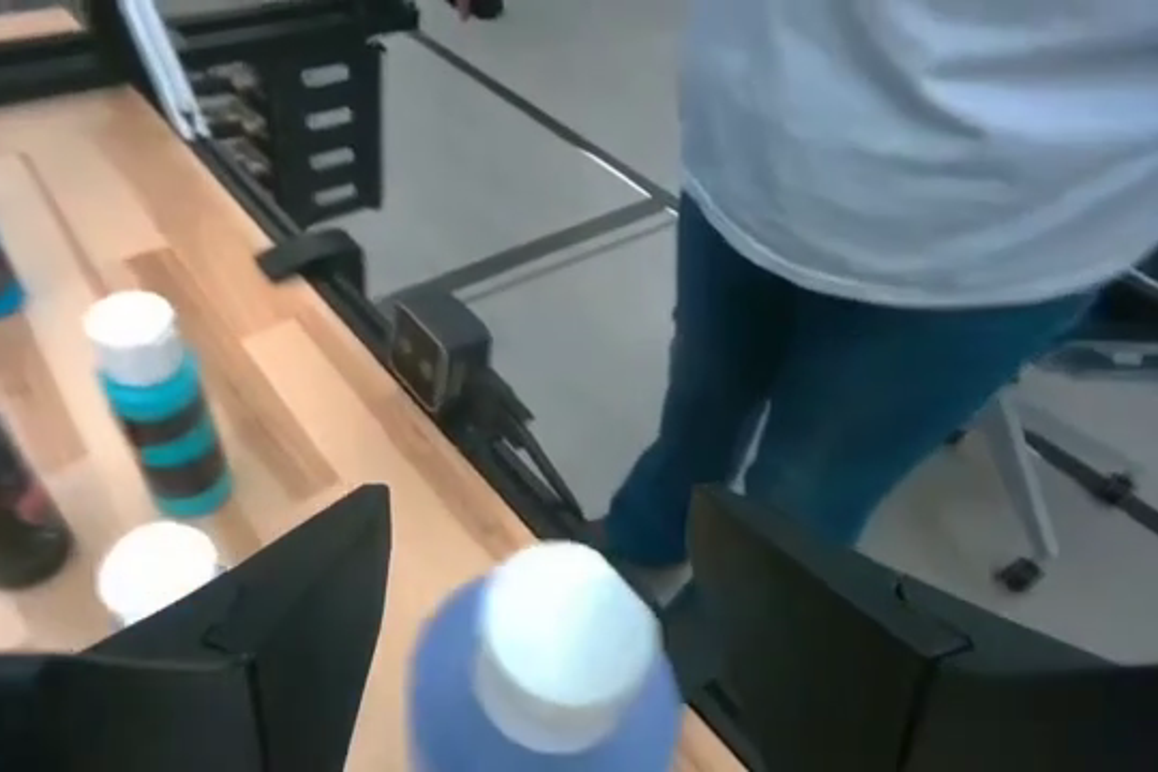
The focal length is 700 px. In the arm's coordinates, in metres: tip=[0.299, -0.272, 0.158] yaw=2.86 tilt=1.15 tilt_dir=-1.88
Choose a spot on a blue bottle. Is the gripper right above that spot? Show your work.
Blue bottle: at (539, 665)
Going straight down, the gripper lands: below the image
Error right in the image: about -0.002 m
Error up in the image: about -0.019 m (measured in the arm's xy plane; from this camera angle, the point appears above the landing spot)
Image right, in the arm's axes = (cos(yaw), sin(yaw)) = (cos(2.86), sin(2.86)) = (-0.961, 0.278)
Image up, in the arm's axes = (-sin(yaw), cos(yaw)) = (-0.278, -0.961)
Move = error right * image right + error up * image up = -0.002 * (-0.961, 0.278) + (-0.019) * (-0.278, -0.961) = (0.007, 0.018) m
New position = tip + move = (0.299, -0.272) + (0.007, 0.018) = (0.306, -0.254) m
Distance to move = sqrt(0.007^2 + 0.018^2) = 0.019 m
Lined up (within 0.02 m)? 0.019 < 0.02, so yes
